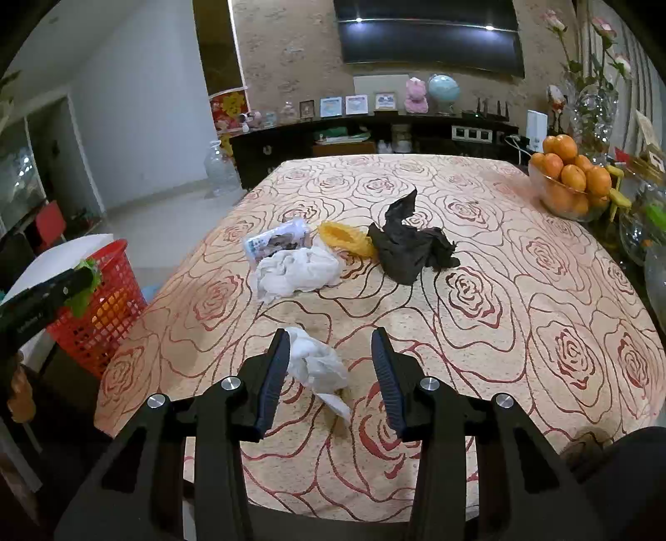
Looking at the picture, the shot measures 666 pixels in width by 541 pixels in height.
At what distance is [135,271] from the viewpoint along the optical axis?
3.874 feet

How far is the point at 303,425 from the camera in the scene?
0.148 metres

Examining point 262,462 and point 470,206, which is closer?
point 262,462

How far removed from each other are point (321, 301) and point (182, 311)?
0.156 m

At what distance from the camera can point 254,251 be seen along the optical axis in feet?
0.775

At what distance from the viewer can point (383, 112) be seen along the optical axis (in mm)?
1163

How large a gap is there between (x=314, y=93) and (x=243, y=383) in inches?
74.14

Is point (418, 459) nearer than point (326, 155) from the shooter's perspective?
Yes

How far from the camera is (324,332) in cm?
20.9

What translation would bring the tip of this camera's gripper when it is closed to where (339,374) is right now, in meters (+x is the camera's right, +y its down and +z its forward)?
(0.004, 0.027, 0.026)

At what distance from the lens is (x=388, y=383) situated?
8.4 centimetres

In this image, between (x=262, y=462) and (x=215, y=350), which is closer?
(x=262, y=462)

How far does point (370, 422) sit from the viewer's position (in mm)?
145

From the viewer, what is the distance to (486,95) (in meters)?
1.174

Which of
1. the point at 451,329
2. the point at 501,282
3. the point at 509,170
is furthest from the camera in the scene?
the point at 509,170

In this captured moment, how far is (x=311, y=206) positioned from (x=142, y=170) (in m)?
2.750

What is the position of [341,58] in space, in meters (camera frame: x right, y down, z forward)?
(0.069, -1.425, 1.258)

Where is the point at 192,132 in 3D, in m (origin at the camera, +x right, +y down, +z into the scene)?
(-1.201, -1.224, 1.746)

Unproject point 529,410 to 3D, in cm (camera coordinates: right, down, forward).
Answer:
(14.0, 9.6, 12.1)

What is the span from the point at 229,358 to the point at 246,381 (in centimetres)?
13.4

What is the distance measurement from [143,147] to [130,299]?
2629 millimetres

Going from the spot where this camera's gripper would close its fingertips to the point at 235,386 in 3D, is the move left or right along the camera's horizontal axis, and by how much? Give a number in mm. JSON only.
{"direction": "left", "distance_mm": 32}

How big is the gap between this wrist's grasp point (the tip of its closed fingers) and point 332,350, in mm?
39

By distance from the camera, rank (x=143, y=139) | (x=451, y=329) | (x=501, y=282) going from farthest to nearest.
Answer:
(x=143, y=139)
(x=501, y=282)
(x=451, y=329)

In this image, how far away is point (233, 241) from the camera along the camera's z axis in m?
0.352

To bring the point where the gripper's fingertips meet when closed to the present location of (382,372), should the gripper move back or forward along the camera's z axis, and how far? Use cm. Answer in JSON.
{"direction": "back", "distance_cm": 3.5}

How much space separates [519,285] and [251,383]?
26.0 centimetres
